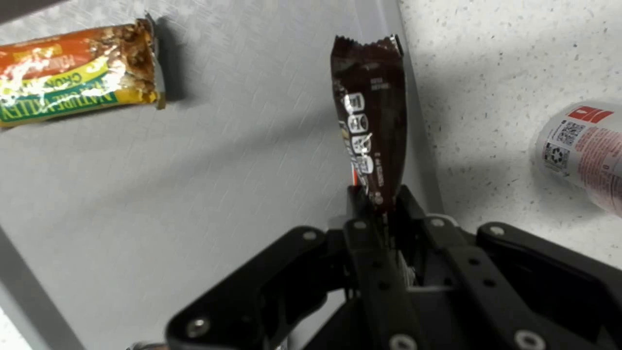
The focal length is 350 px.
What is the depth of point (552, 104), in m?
0.229
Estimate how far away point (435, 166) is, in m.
0.240
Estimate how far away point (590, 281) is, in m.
0.095
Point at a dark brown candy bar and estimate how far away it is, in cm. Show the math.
Position in the image: (366, 64)
Edges: (365, 44), (378, 213)
Apparent size = sqrt((378 - 365)^2 + (213 - 44)^2) = 169 px
Actual size ≈ 6.6 cm
Distance from the camera = focal length * actual size / apparent size = 350 * 6.6 / 169 = 13.7 cm
